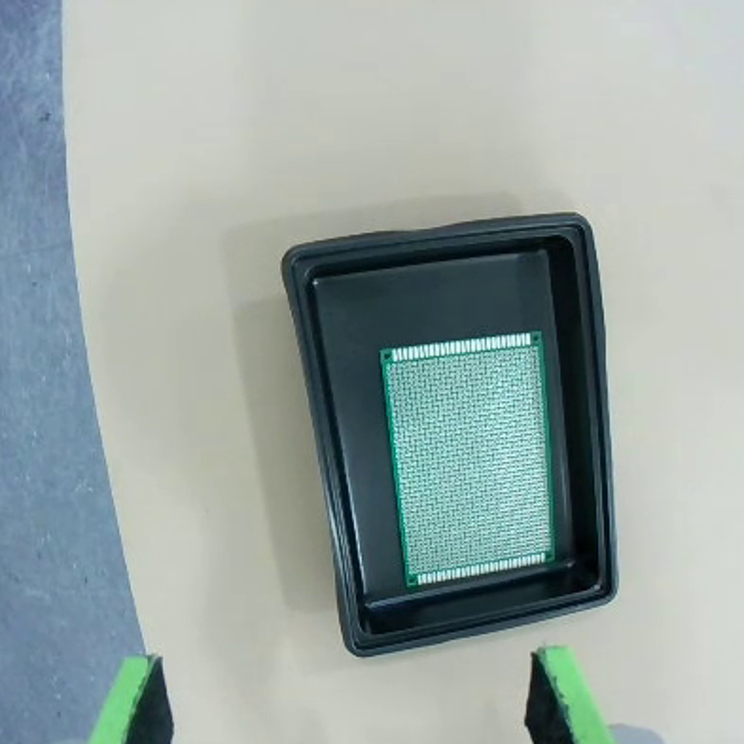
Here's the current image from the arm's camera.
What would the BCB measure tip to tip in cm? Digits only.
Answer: 12
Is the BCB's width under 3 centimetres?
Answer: No
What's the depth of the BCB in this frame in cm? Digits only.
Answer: 33
